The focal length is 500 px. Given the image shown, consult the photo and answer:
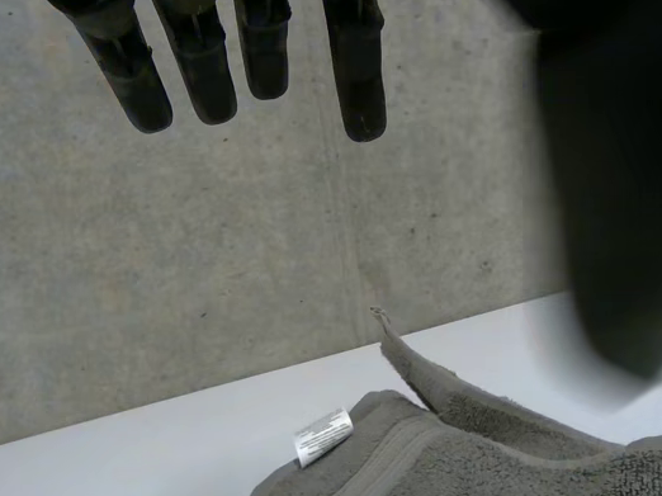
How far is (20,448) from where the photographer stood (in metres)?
0.612

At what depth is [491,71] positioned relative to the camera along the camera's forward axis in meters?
0.716

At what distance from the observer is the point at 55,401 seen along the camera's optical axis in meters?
0.637

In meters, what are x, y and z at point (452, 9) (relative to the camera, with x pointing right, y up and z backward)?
(0.170, 0.334, -0.688)

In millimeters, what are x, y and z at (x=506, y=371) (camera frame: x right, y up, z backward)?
(214, -150, -592)

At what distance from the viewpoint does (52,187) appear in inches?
23.67

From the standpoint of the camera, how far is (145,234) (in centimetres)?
63.4

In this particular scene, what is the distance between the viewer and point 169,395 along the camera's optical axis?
669mm

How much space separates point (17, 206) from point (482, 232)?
0.615m

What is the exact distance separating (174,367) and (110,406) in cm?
9.1

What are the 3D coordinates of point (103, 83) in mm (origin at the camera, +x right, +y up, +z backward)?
(-265, 193, -598)

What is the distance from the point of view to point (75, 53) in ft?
1.924

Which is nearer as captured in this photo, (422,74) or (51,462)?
(51,462)

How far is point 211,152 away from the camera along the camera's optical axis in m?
0.639

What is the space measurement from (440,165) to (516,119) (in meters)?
0.143

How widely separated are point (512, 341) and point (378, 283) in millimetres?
203

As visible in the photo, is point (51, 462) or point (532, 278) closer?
point (51, 462)

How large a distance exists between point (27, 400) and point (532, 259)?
0.731 meters

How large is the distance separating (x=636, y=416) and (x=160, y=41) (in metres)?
0.664

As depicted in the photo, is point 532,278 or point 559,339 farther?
point 532,278

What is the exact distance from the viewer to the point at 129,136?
0.613m
